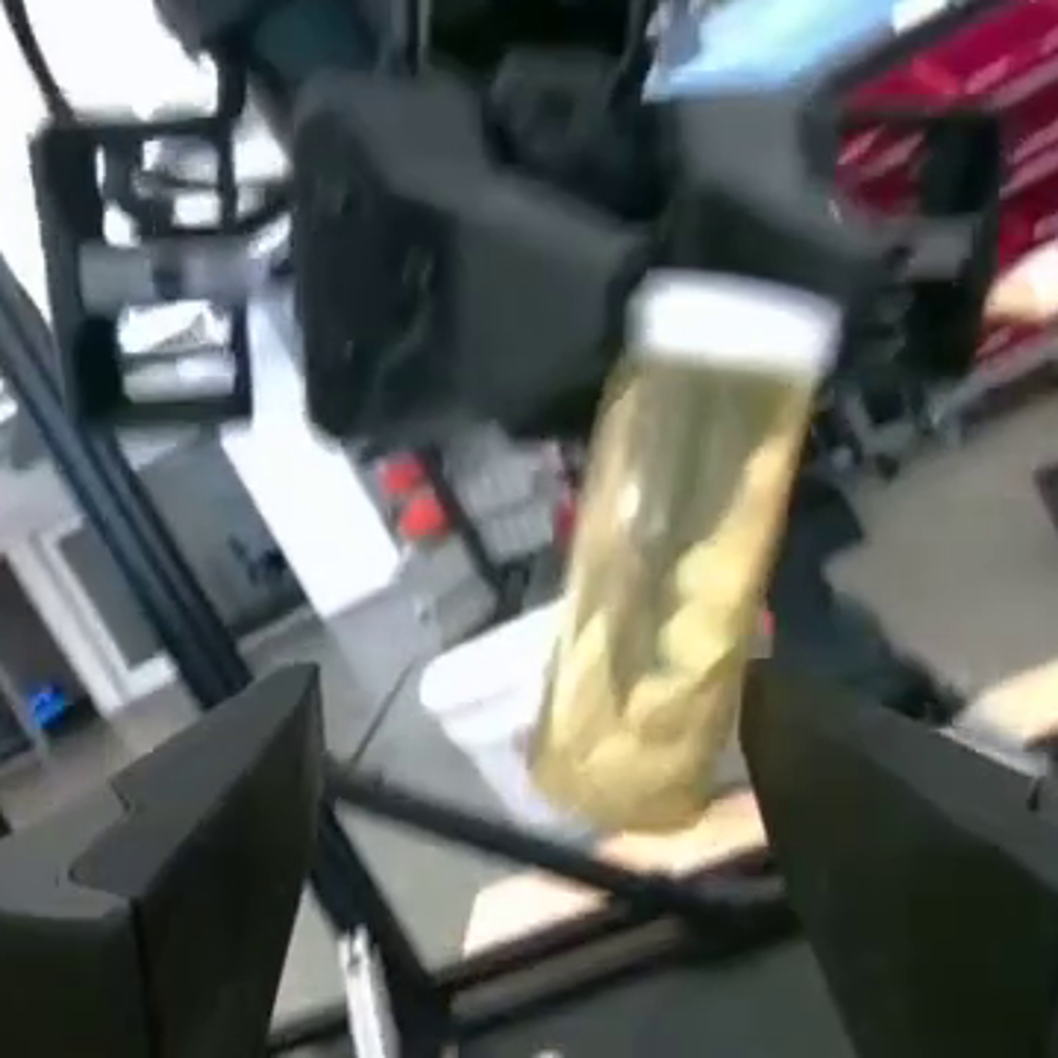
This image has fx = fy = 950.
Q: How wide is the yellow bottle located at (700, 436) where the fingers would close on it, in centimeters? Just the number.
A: 2.2
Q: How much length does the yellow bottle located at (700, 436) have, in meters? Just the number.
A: 0.066
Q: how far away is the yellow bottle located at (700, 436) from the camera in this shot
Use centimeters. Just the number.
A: 10.6
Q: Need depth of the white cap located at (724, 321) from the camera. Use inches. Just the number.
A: 4.1
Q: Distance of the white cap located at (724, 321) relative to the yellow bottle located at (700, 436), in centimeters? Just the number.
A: 1.3
